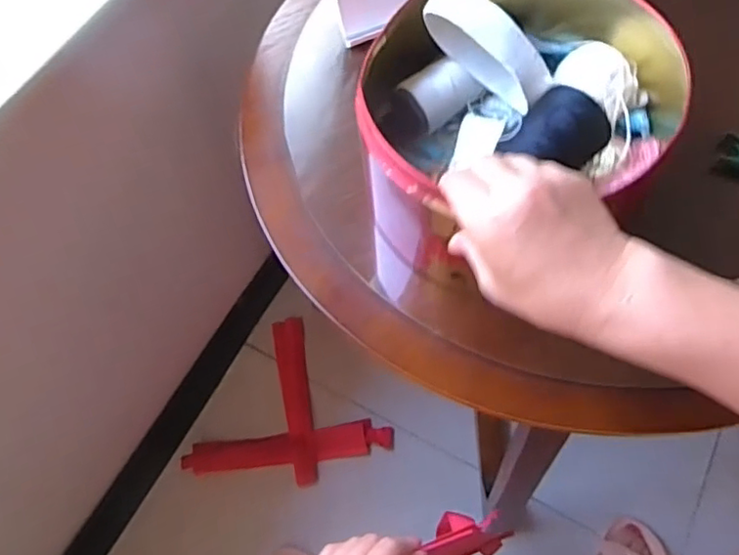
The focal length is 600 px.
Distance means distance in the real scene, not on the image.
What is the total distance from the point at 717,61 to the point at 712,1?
0.054 m

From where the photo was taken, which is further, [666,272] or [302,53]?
[302,53]

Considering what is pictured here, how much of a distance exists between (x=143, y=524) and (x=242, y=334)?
33.4 cm

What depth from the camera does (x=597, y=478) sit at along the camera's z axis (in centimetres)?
94.8

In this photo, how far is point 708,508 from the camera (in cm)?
91.3

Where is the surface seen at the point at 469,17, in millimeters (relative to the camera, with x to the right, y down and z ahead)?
(69, -179, 413)

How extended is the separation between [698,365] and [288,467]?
2.586ft

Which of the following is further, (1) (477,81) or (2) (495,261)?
(1) (477,81)

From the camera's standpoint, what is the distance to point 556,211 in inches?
11.35

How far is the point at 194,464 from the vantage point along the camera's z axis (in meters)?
0.962

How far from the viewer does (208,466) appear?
0.966 m

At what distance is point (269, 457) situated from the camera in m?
0.978

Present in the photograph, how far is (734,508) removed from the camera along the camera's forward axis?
35.49 inches

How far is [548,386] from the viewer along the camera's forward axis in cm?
42.3

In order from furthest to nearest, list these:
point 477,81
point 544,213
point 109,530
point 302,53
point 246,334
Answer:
point 246,334
point 109,530
point 302,53
point 477,81
point 544,213

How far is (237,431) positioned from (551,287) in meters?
0.807

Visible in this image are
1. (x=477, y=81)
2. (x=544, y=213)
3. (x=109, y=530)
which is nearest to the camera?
(x=544, y=213)

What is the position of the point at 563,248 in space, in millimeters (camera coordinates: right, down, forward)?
(93, -14, 287)

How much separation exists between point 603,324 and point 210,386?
2.768ft

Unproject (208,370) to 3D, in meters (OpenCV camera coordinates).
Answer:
(-0.274, 0.159, 1.022)

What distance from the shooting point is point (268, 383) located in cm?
103.3

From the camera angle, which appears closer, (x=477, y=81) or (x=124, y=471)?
(x=477, y=81)

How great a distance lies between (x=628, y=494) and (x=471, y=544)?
0.362 metres
